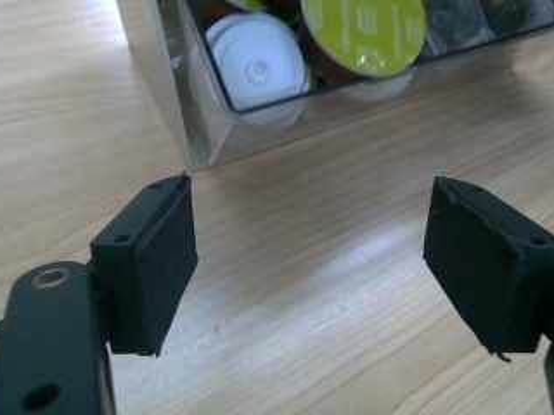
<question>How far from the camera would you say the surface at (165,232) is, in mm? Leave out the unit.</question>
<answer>82</answer>
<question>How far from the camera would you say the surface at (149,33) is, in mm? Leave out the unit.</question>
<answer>175</answer>
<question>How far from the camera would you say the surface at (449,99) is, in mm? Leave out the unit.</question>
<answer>258</answer>
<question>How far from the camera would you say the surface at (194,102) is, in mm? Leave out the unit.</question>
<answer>171</answer>
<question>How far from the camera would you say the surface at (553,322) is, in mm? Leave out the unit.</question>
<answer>70</answer>
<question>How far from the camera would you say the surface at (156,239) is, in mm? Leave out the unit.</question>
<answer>77</answer>
